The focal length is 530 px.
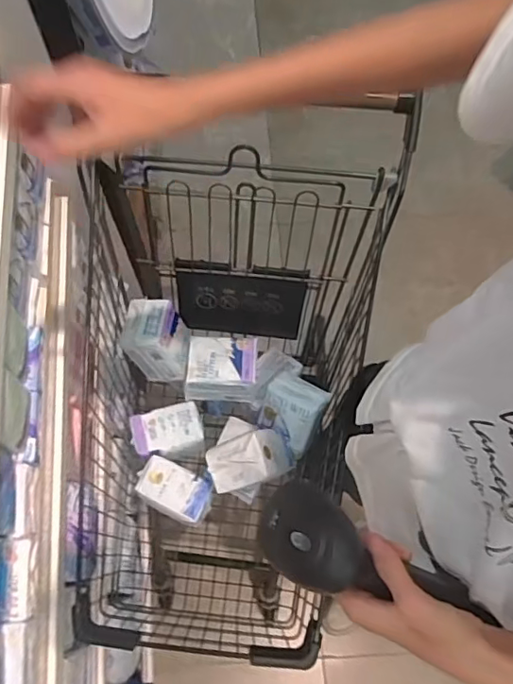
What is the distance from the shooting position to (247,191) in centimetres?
77.4

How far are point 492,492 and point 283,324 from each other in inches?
24.62

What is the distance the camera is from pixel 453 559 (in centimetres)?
41.5

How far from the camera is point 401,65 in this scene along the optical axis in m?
0.410

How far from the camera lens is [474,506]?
396 mm

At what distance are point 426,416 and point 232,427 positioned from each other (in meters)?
0.610

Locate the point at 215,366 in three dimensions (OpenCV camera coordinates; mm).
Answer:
(-71, 43, 898)

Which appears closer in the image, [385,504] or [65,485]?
[385,504]

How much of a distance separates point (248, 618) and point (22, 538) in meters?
0.394

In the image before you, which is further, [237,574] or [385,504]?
[237,574]

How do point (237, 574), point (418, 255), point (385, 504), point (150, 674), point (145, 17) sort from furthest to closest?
1. point (418, 255)
2. point (150, 674)
3. point (237, 574)
4. point (145, 17)
5. point (385, 504)

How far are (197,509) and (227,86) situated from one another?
26.76 inches

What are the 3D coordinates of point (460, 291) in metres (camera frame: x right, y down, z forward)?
(0.619, -0.149, 1.691)

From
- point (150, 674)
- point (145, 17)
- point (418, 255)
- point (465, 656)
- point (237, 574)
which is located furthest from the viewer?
point (418, 255)

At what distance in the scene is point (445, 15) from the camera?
0.394 m

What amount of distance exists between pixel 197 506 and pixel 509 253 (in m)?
1.497

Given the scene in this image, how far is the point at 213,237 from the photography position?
870mm

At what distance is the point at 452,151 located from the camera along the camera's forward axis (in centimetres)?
188.9

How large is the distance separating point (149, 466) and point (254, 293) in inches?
13.88

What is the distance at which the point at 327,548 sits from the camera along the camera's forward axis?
1.186ft

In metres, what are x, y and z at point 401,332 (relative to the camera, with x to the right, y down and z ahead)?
(0.451, -0.026, 1.726)

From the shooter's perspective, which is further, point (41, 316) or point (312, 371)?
point (312, 371)

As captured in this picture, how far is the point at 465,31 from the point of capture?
0.394 metres
